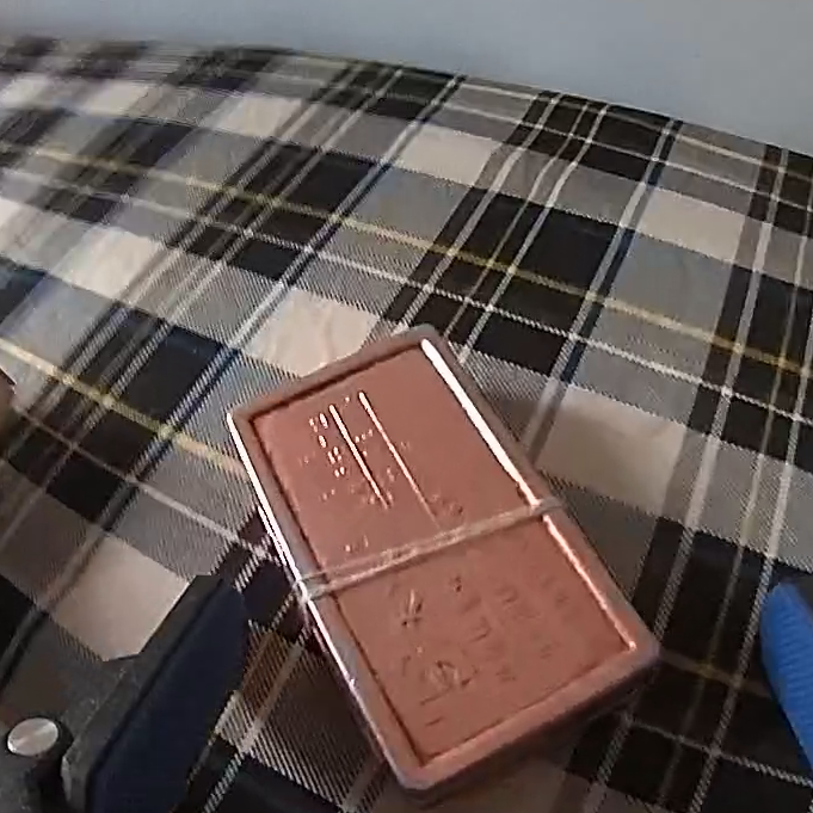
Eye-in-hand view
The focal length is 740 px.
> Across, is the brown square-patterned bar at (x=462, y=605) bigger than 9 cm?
No
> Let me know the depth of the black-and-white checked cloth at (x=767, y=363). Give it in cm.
14.2 cm
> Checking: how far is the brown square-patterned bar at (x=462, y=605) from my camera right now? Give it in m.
0.095 m
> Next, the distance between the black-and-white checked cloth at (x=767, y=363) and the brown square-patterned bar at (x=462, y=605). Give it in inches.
3.2 in
